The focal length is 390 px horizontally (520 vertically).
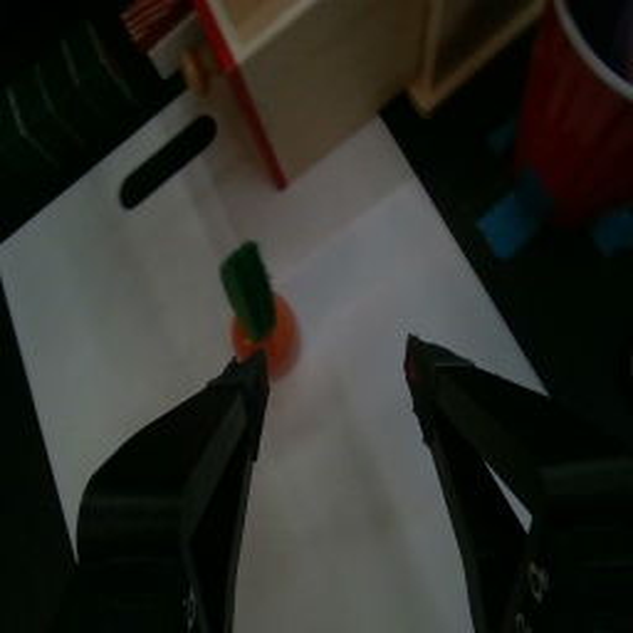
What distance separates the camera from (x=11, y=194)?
0.287 metres

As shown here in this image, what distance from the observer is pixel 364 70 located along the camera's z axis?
0.692 feet

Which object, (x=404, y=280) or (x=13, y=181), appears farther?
(x=13, y=181)

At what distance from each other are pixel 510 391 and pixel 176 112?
268mm

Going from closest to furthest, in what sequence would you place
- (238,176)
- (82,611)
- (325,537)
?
(82,611) → (325,537) → (238,176)

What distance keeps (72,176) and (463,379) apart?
296mm

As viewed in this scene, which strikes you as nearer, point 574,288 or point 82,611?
point 82,611

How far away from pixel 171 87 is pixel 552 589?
30.9cm

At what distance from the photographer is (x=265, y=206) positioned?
253 millimetres

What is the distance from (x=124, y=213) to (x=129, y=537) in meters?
0.239

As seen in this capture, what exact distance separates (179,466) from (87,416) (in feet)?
0.665

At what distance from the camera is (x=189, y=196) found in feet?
0.866

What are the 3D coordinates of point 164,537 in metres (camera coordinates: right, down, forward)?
(-0.028, 0.030, 0.070)

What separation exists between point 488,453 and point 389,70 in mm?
186

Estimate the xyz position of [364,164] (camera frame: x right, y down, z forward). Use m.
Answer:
(0.029, -0.072, 0.248)

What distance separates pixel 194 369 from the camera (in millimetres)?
237

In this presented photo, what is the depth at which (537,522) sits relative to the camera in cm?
7.3

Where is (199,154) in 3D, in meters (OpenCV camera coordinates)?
(-0.083, -0.084, 0.270)

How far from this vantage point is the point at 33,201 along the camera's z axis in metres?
0.283

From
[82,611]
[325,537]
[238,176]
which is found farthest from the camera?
[238,176]

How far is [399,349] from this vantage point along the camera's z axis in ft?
0.726

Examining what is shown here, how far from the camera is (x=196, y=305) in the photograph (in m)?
0.246

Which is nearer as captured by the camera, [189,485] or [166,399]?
[189,485]
